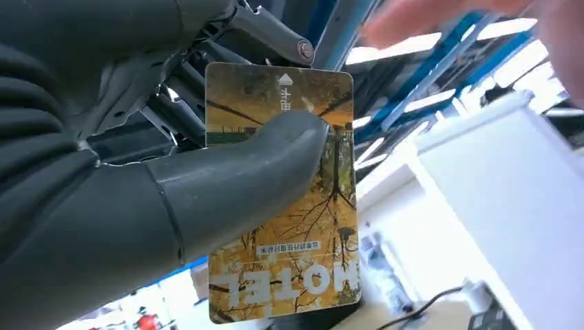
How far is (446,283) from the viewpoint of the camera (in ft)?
1.691

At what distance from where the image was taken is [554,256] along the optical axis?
0.262 metres

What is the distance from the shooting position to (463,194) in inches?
10.56

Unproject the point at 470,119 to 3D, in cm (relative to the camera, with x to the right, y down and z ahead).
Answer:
(17.3, -5.1, 29.9)

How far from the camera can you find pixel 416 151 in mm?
276

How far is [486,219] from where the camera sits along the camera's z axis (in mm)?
264

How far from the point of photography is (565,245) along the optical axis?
10.53 inches

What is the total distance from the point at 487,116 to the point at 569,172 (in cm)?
10.1

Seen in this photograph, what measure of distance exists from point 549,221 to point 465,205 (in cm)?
8.7

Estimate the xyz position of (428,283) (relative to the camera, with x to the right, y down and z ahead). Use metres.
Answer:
(0.242, 0.214, 0.556)

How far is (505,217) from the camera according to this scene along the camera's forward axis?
0.268m

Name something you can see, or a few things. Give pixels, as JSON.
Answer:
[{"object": "hotel card", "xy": [289, 227]}]

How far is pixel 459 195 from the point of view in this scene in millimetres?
267
